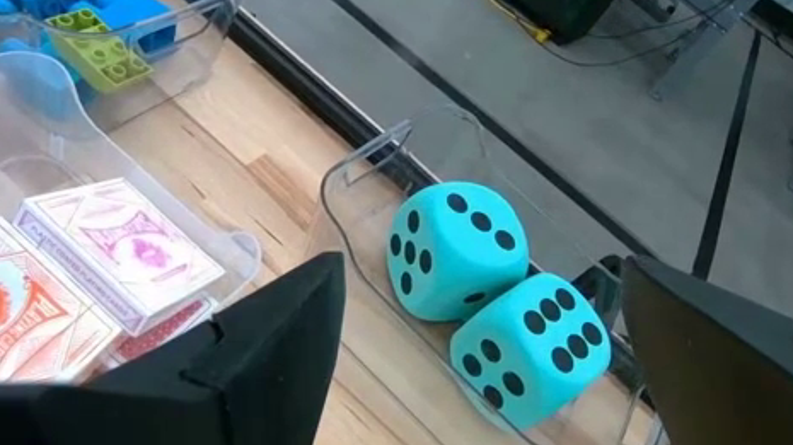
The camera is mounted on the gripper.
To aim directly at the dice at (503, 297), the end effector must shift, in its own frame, down.
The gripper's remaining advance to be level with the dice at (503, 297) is 23 cm.
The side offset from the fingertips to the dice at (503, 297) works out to 4 cm right.
